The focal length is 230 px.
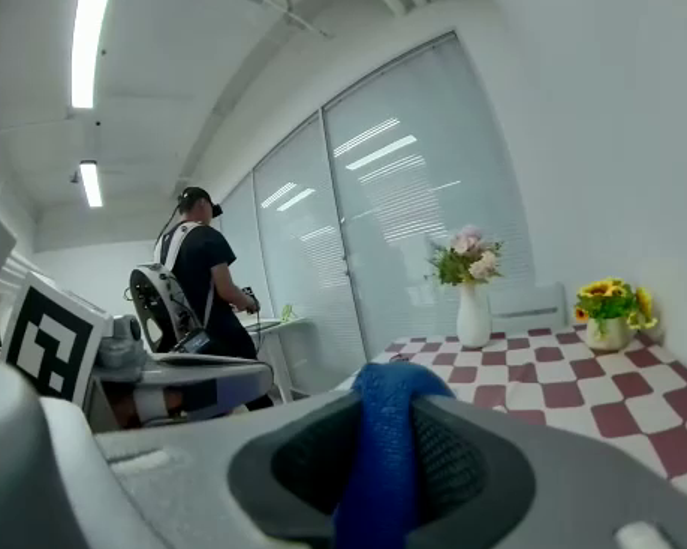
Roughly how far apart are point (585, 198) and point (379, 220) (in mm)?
1079

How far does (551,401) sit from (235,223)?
302.1 cm

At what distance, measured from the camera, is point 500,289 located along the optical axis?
2.994ft

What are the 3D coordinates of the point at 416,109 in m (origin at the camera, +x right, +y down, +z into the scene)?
(0.387, -0.964, 1.097)

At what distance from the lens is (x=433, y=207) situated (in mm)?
1108

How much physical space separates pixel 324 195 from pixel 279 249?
71.4cm

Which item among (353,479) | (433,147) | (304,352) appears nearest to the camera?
(353,479)

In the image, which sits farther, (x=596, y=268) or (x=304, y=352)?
(x=304, y=352)

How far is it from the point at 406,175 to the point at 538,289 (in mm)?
912

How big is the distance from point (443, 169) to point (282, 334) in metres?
1.97

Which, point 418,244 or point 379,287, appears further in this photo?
point 379,287

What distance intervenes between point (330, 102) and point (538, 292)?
6.042ft

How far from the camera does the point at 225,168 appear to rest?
271.8 centimetres

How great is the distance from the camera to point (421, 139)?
1.10 m

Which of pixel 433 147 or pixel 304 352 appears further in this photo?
pixel 304 352

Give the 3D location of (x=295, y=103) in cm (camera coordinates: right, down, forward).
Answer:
(-46.7, -147.9, 173.5)

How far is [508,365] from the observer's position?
412mm

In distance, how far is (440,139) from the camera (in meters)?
1.03

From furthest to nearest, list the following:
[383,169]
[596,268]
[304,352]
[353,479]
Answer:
[304,352]
[383,169]
[596,268]
[353,479]

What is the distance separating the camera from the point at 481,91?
2.774 ft

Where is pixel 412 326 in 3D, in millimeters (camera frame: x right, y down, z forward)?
(401, 312, 1264)

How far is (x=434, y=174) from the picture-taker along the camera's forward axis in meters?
1.08

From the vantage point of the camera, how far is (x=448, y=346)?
2.094 feet
